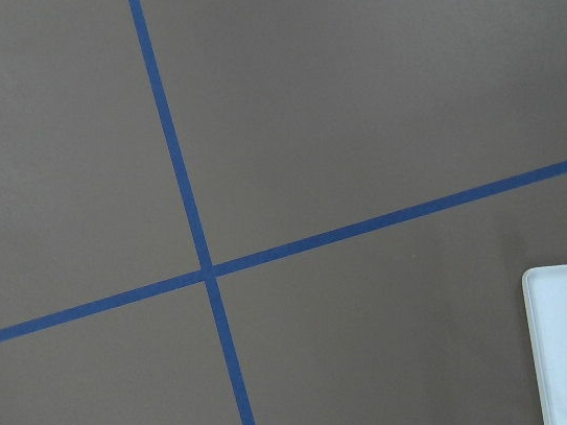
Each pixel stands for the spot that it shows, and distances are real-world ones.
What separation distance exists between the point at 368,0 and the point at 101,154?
10.80 inches

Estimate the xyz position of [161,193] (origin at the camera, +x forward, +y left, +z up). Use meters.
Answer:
(0.418, 0.106, 0.016)

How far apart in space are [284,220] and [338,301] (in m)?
0.081

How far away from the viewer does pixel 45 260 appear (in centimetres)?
41.1

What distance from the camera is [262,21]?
17.42 inches

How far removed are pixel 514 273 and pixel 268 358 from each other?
21.2 cm

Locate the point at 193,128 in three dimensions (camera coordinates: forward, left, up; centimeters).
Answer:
(42.7, 7.9, 7.3)

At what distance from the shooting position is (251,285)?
0.403 metres

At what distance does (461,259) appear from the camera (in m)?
0.403

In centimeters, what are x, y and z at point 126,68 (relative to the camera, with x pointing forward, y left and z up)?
(43.8, 14.1, 13.0)

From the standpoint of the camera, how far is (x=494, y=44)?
17.06 inches

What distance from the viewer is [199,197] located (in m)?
0.417

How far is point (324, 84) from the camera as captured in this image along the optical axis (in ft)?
1.414

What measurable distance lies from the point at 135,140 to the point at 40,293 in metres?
0.155

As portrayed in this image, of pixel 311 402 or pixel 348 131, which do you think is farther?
pixel 348 131

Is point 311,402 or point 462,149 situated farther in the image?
point 462,149

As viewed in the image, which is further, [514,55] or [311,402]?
[514,55]

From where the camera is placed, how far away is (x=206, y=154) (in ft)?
1.387

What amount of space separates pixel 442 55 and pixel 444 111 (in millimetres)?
51

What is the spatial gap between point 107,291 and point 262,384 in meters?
0.152

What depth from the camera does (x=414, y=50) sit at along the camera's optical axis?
434 mm
